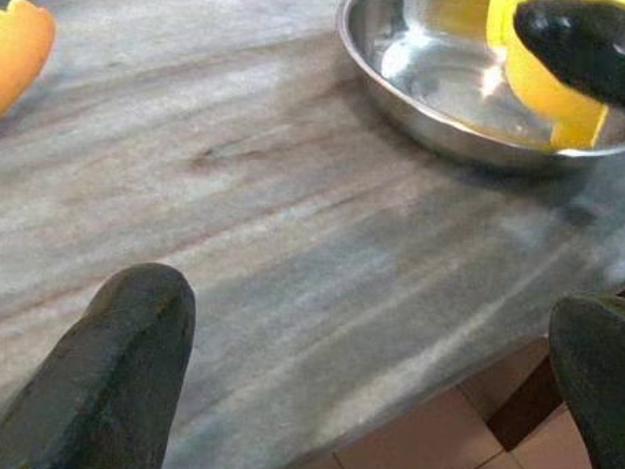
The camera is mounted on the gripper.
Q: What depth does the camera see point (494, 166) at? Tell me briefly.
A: The depth of point (494, 166) is 23.3 cm.
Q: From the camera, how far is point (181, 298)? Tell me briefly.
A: The depth of point (181, 298) is 9.3 cm.
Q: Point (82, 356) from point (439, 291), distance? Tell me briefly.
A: From point (82, 356) to point (439, 291) it is 13.9 cm.
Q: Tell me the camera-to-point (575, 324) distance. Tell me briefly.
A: The z-distance from the camera to point (575, 324) is 9.2 cm.
